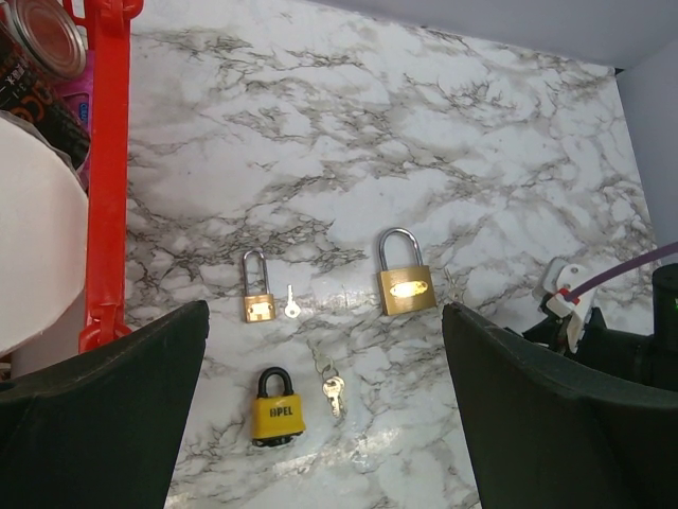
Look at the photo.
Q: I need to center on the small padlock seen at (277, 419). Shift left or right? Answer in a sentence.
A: Relative to the end effector, the small padlock seen at (277, 419) falls on the left.
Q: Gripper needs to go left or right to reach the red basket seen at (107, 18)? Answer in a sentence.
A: For alignment with the red basket seen at (107, 18), the direction of travel is left.
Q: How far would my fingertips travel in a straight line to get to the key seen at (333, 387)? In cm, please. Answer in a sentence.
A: The key seen at (333, 387) sits 31 cm from the gripper's fingertips.
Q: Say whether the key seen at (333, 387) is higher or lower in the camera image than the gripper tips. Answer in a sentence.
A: In the camera image, the key seen at (333, 387) appears lower than the gripper tips.
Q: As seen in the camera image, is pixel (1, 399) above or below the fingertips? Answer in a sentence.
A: In the camera image, pixel (1, 399) is below the fingertips.
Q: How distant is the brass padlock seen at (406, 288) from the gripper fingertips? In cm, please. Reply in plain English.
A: Straight-line range from the fingertips to the brass padlock seen at (406, 288): 34 cm.
